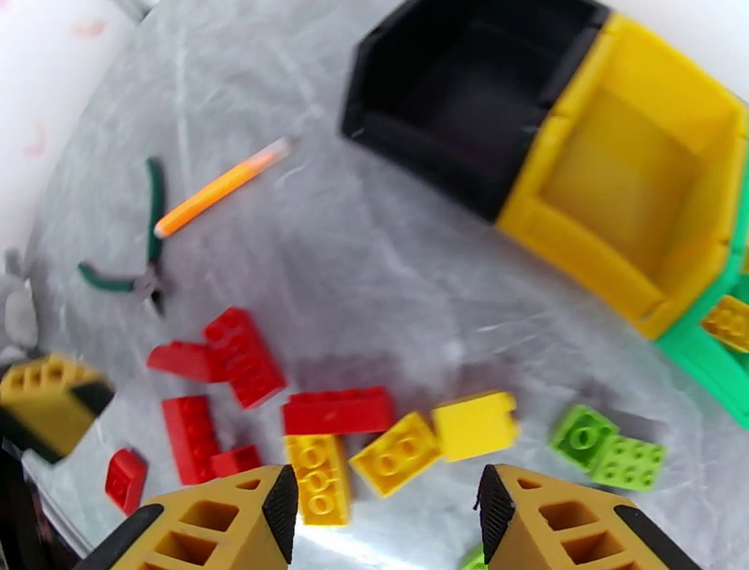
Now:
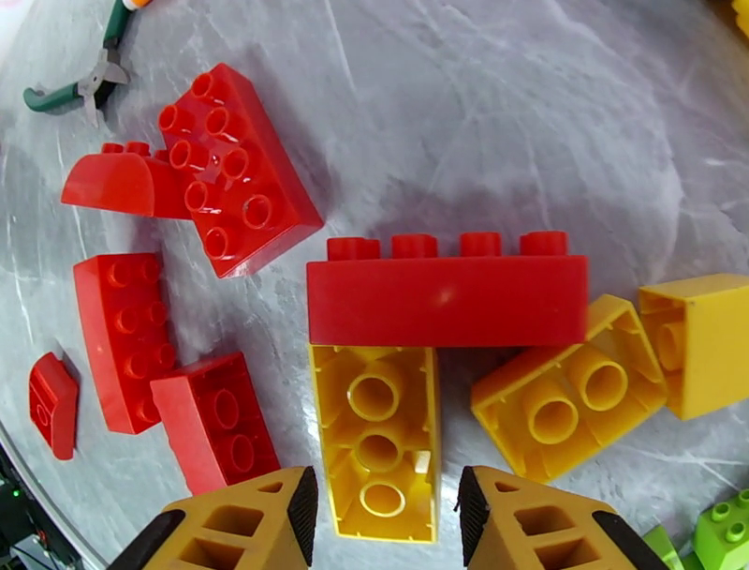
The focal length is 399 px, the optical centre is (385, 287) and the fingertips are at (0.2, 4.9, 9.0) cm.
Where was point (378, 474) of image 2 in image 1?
[317, 493]
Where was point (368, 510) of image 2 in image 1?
[314, 511]
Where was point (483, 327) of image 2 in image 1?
[346, 426]
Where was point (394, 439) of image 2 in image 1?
[323, 476]
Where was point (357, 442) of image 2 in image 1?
[306, 478]
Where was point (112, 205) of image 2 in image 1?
[185, 374]
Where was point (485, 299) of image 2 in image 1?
[346, 415]
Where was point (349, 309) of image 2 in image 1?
[298, 421]
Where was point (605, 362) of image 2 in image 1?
[406, 438]
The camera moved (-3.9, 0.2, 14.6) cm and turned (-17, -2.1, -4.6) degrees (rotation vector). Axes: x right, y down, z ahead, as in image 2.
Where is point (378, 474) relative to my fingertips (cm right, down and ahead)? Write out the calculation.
Same point in image 1: (317, 493)
Lens distortion: too large to triangulate
Depth ≈ 10.3 cm
Right of the camera ≈ -0.2 cm
Down from the camera ≈ 5.3 cm
From the fingertips = (right, down, depth) − fingertips = (-0.2, 5.3, 10.3) − (0.2, 4.9, 9.0) = (-0.4, 0.4, 1.3) cm
Between the fingers? maybe
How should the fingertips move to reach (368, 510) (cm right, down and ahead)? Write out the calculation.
Same point in image 1: (314, 511)
Lens distortion: too large to triangulate
Depth ≈ 10.2 cm
Right of the camera ≈ -0.5 cm
Down from the camera ≈ 6.5 cm
From the fingertips = (right, down, depth) − fingertips = (-0.5, 6.5, 10.2) − (0.2, 4.9, 9.0) = (-0.7, 1.6, 1.2) cm
Between the fingers? no
